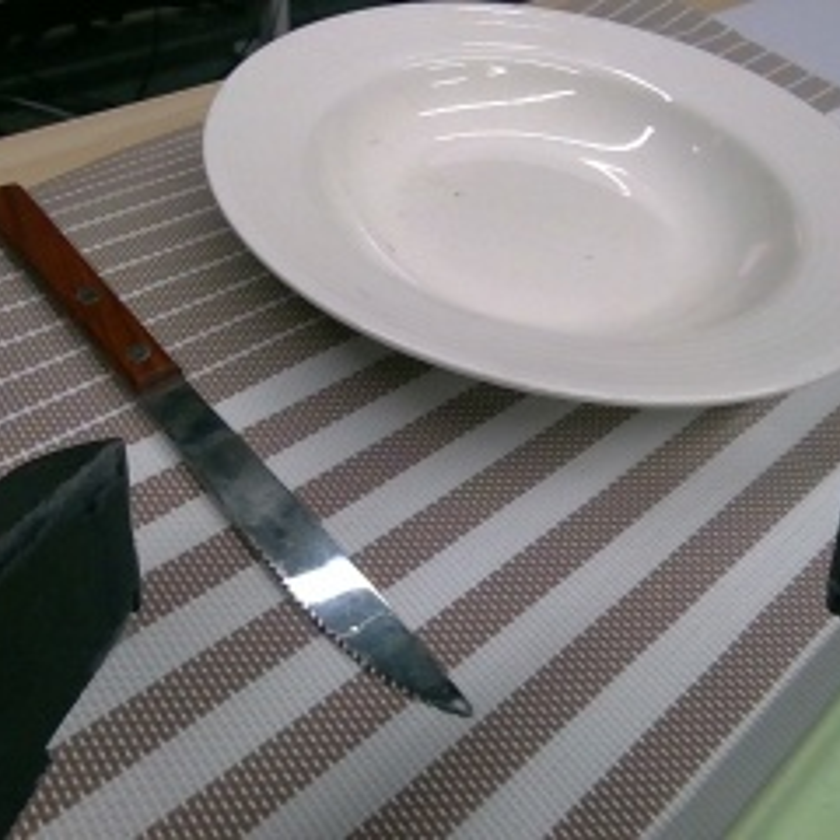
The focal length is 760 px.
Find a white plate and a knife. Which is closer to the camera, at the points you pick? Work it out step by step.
White plate: pixel (526, 183), depth ≈ 26.4 cm
Knife: pixel (278, 530), depth ≈ 17.1 cm
Compare the depths: 17.1 < 26.4
Answer: knife
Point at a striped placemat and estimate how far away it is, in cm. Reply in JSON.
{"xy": [589, 540], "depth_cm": 18.1}
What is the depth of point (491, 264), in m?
0.234
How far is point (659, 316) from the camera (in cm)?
22.3
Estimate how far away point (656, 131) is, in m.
0.272
